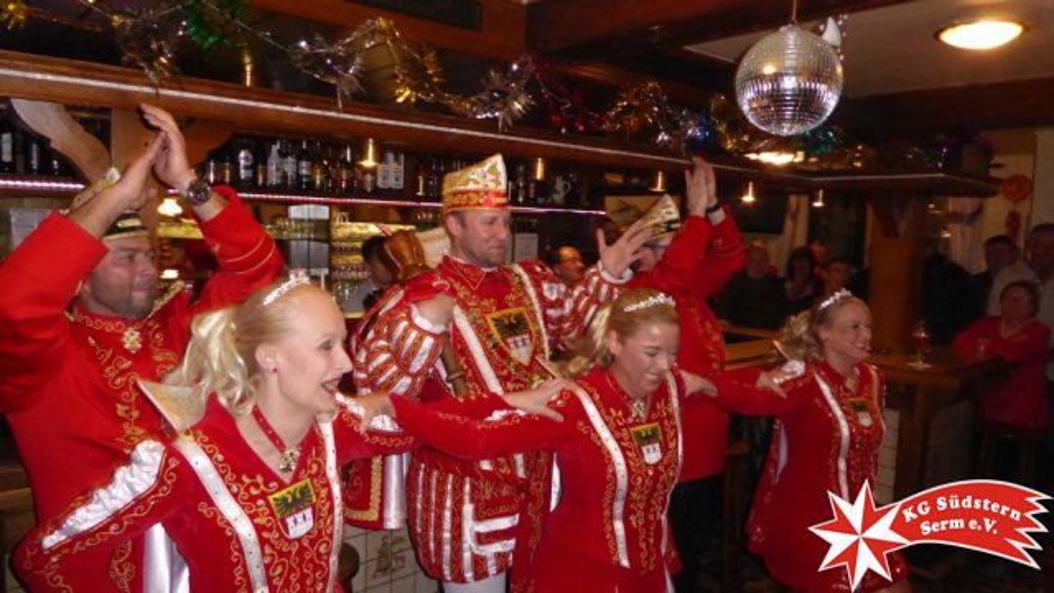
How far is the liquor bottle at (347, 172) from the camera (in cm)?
527.0
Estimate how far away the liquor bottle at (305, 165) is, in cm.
512.9
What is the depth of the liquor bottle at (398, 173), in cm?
547.3
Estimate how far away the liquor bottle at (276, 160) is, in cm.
502.3
